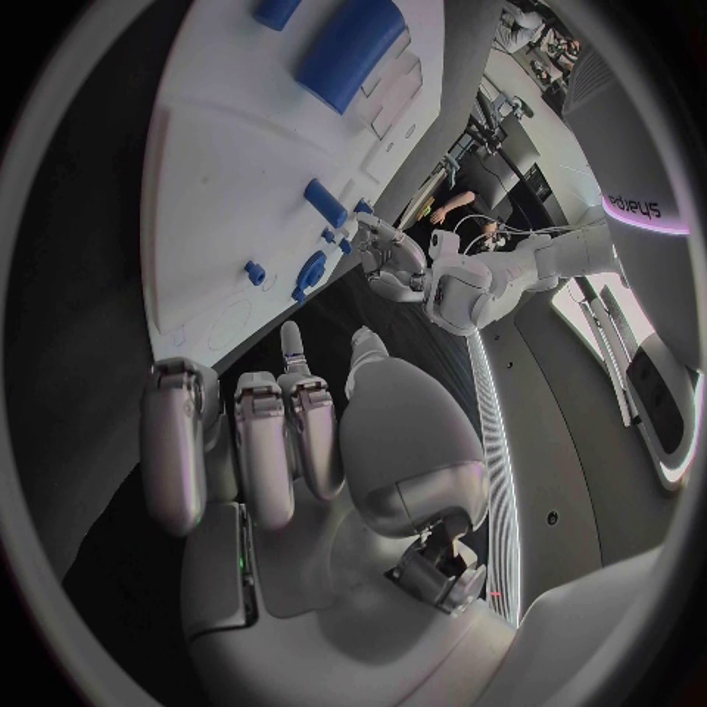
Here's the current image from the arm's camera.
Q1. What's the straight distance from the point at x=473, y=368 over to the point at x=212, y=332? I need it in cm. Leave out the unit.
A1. 250

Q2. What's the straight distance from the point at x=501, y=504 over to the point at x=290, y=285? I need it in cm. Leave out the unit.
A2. 162

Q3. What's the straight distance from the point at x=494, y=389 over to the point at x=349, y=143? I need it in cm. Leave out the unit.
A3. 213

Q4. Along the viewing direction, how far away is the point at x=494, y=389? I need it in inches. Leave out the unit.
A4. 65

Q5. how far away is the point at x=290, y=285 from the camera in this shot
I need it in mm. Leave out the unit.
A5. 293

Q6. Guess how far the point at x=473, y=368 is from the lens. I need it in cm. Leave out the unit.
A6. 207

